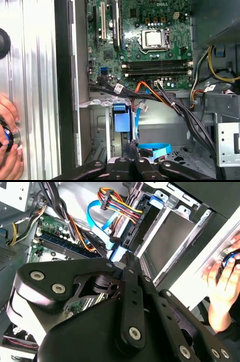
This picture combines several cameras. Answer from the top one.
[request] The motherboard @ (150, 37) closer than 81cm to the lens? Reply YES or NO.
[reply] YES
[request] Would you say the spot at pixel (20, 101) is behind the spot at pixel (74, 10), depth-wise, from the camera's view? Reply YES or NO.
[reply] YES
[request] Please tell me the depth of the spot at pixel (199, 161) as seen from the camera. Give it in cm. Digits only.
[reply] 29.8
[request] what depth is the spot at pixel (188, 83) at
Give it in cm. Digits only.
[reply] 34.6
[request] Is the distance from the camera to the spot at pixel (72, 158) smaller than the distance from the camera to the spot at pixel (168, 24)? Reply YES or NO.
[reply] YES
[request] camera to the spot at pixel (185, 104) distance pls
Give it in cm. Digits only.
[reply] 35.9
